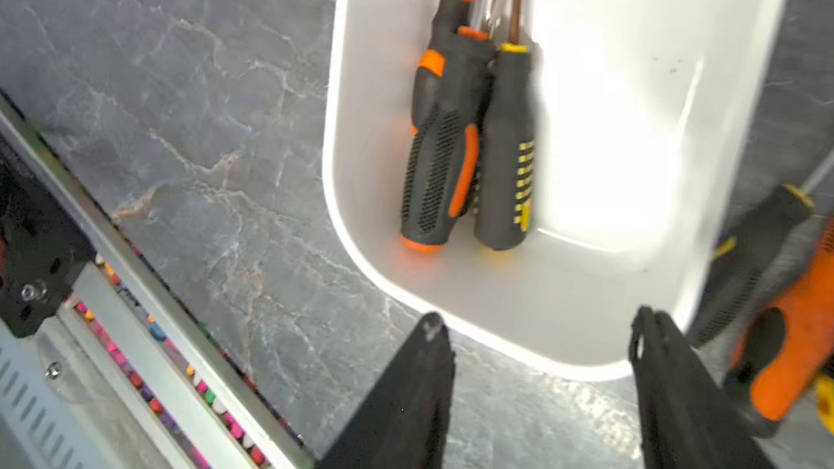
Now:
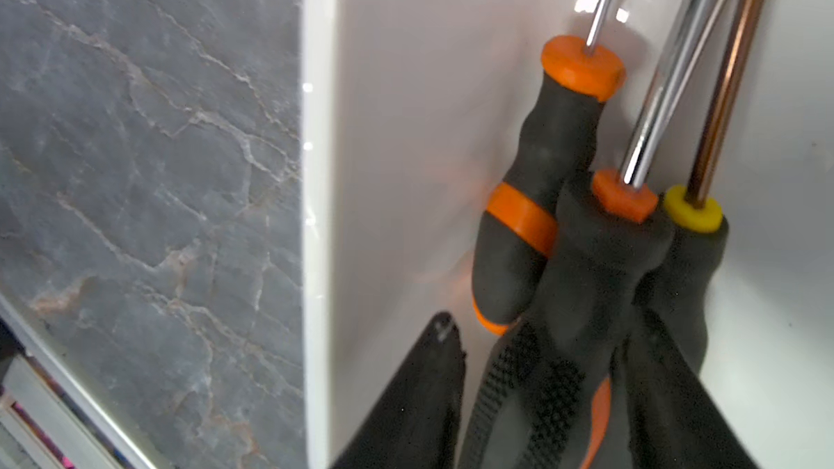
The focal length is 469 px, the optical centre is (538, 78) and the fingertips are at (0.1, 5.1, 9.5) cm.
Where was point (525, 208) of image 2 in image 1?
[436, 58]
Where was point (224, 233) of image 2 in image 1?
[262, 137]
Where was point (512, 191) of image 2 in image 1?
[431, 51]
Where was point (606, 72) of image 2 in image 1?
out of view
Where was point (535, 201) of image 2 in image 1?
[441, 53]
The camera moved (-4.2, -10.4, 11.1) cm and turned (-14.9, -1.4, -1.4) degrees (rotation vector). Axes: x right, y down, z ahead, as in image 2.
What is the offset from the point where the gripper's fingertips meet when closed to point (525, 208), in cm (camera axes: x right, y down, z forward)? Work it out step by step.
In image 1: (436, 58)
Lens distortion: small
With the camera's turn undone = (436, 58) rotated by (14.9, 1.4, 1.4) degrees = (446, -71)
Parallax in y = -71 − 208 = -279 px
Pixels from centre = -71 − 78 = -149 px
Depth = (focal length × move down − pixels from centre × move ahead) ÷ parallax = (469 × (-10.4) − (-149) × 11.1) ÷ (-279) = (-4877.6 − (-1653.9)) ÷ (-279) = -3223.7 ÷ (-279) = 11.6 cm
Right of the camera ≈ -0.3 cm
Down from the camera ≈ 3.0 cm
Offset = (right, down, depth) − fingertips = (-0.3, 3.0, 11.6) − (0.1, 5.1, 9.5) = (-0.4, -2.1, 2.1) cm
Is that point where the fingertips would close? no
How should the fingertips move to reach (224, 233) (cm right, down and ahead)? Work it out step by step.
In image 1: (262, 137)
Lens distortion: small
With the camera's turn undone = (262, 137) rotated by (14.9, 1.4, 1.4) degrees = (277, 8)
Parallax in y = 8 − 233 = -225 px
Pixels from centre = 8 − 78 = -70 px
Depth = (focal length × move down − pixels from centre × move ahead) ÷ parallax = (469 × (-10.4) − (-70) × 11.1) ÷ (-225) = (-4877.6 − (-777)) ÷ (-225) = -4100.6 ÷ (-225) = 18.2 cm
Right of the camera ≈ -12.2 cm
Down from the camera ≈ 5.6 cm
Offset = (right, down, depth) − fingertips = (-12.2, 5.6, 18.2) − (0.1, 5.1, 9.5) = (-12.3, 0.5, 8.7) cm
Is that point where the fingertips would close? no
